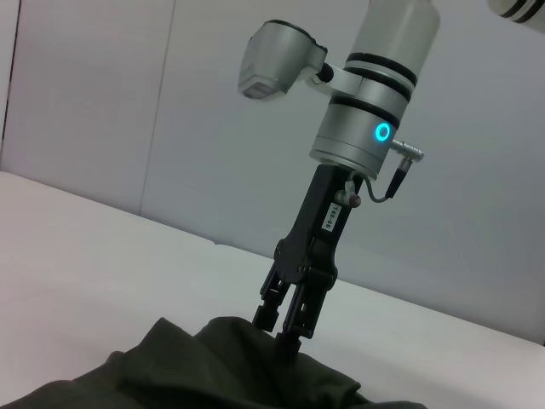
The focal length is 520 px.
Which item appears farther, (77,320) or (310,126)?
(310,126)

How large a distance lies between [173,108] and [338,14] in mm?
359

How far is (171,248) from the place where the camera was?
2.915ft

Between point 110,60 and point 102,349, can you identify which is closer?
point 102,349

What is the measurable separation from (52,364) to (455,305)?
0.633m

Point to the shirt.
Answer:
[229, 365]

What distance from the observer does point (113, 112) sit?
3.519ft

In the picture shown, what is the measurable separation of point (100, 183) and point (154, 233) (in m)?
0.220

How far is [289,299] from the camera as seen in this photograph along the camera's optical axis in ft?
2.478

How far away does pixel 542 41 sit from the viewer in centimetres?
77.7

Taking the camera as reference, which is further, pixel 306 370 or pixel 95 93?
pixel 95 93

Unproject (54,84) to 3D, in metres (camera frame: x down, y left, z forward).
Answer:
(-0.264, 0.453, 1.119)

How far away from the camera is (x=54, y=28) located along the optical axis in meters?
1.104

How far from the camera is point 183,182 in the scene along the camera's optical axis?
1.026m

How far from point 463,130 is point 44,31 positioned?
87.2 cm

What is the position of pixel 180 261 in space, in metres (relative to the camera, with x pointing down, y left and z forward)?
(0.085, 0.139, 0.828)

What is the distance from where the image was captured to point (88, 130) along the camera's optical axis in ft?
3.609

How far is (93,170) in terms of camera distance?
110.6cm
